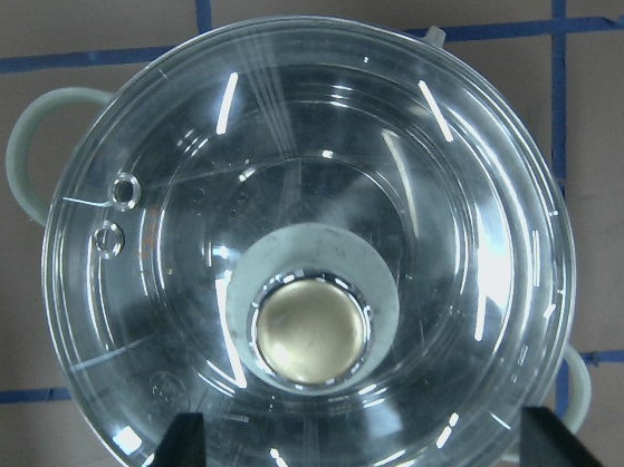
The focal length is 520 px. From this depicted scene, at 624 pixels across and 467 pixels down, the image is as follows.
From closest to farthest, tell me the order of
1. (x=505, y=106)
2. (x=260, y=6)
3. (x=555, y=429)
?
(x=555, y=429), (x=505, y=106), (x=260, y=6)

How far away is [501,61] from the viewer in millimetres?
352

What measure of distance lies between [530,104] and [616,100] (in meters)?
0.060

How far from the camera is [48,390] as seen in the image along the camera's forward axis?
1.276 feet

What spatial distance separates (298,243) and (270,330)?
36mm

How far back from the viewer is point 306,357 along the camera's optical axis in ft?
0.591

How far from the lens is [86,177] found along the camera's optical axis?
23.4 cm

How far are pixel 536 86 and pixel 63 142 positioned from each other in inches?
12.98

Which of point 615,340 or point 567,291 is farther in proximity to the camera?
point 615,340

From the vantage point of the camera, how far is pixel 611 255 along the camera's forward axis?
0.369 meters

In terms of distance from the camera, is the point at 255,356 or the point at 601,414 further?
the point at 601,414

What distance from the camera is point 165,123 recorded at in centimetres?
24.0

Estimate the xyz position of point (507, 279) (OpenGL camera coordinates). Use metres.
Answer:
(0.096, -0.022, -0.253)

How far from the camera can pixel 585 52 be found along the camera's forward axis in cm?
35.0

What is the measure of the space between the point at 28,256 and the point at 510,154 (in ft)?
1.084

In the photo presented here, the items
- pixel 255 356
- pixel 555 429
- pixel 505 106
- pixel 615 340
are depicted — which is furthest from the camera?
pixel 615 340

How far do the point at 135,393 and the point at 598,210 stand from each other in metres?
0.324

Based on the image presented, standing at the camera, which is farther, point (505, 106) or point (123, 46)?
point (123, 46)

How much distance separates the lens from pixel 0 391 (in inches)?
15.35

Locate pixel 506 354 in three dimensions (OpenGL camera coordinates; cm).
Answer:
(9.5, -6.0, -25.3)

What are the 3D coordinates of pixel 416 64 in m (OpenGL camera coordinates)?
(0.046, 0.075, -0.229)

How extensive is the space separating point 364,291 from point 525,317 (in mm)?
97

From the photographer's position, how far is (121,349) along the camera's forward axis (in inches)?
10.11
